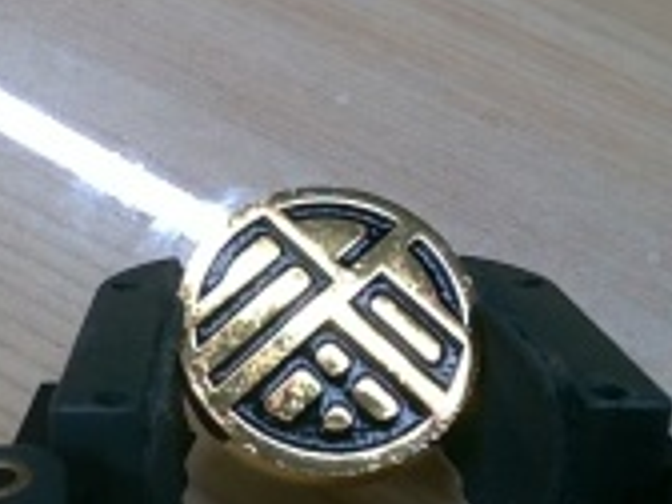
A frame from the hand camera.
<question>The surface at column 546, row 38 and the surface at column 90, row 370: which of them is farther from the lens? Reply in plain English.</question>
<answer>Probably the surface at column 546, row 38.</answer>
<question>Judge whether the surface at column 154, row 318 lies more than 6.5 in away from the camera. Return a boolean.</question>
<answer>False</answer>
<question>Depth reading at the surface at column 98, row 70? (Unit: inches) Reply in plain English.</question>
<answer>It's about 5.4 in away.</answer>
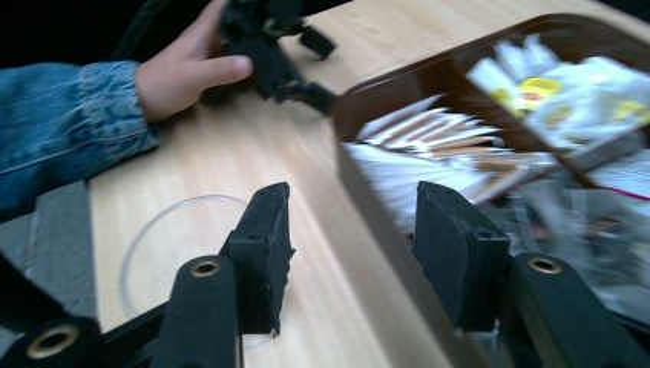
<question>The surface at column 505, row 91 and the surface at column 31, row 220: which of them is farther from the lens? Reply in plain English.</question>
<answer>Probably the surface at column 31, row 220.</answer>
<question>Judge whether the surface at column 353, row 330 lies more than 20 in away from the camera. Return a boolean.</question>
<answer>False</answer>
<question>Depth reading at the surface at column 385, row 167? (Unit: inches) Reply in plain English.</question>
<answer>It's about 8.9 in away.</answer>
